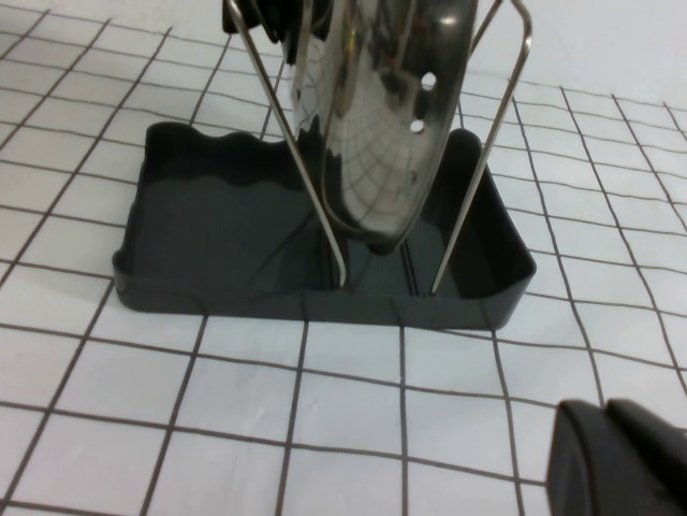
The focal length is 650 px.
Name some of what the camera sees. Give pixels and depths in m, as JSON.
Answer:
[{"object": "dark grey rack tray", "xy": [216, 242], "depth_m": 0.368}, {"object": "shiny lid", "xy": [381, 108], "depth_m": 0.221}]

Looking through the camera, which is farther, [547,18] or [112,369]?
[547,18]

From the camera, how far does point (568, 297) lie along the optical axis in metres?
0.39

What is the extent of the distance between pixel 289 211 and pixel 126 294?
0.12 metres

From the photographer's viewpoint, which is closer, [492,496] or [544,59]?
[492,496]

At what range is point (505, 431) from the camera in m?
0.31

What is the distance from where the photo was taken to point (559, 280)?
0.40m

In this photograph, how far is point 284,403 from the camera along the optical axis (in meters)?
0.30

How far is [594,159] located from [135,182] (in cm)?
33.8

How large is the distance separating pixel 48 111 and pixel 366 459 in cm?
31.1

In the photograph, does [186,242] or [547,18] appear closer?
[186,242]

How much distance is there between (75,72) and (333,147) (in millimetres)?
308

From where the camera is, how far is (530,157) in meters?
0.49

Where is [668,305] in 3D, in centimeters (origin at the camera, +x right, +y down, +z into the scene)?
(19.6, 2.0, 39.4)

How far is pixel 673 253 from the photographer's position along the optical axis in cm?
43.4

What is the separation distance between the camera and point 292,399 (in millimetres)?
300

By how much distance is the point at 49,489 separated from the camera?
0.25 m

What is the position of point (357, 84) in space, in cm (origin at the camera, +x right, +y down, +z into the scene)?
(0.6, -6.3, 22.0)
